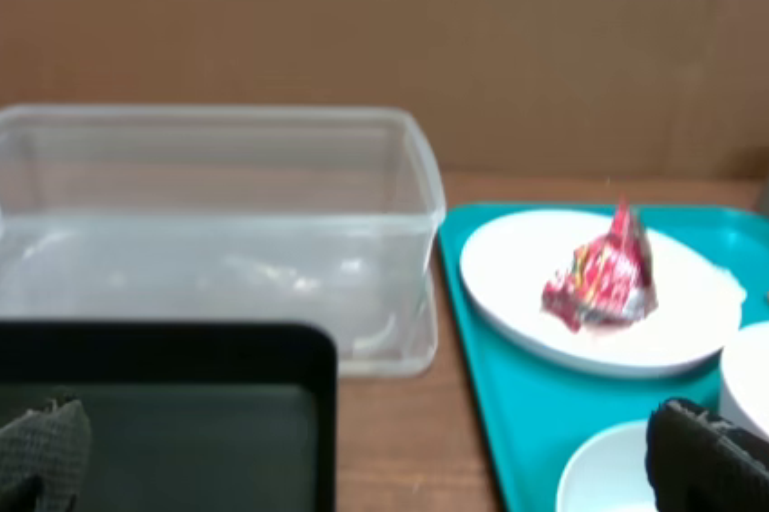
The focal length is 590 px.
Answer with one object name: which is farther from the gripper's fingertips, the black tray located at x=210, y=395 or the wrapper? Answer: wrapper
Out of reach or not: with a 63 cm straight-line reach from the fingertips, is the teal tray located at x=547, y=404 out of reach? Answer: no
